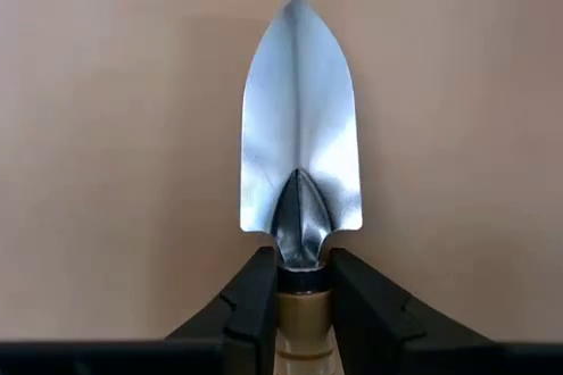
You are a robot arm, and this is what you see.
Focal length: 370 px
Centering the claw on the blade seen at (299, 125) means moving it 0.3 centimetres to the left and 4.1 centimetres up.
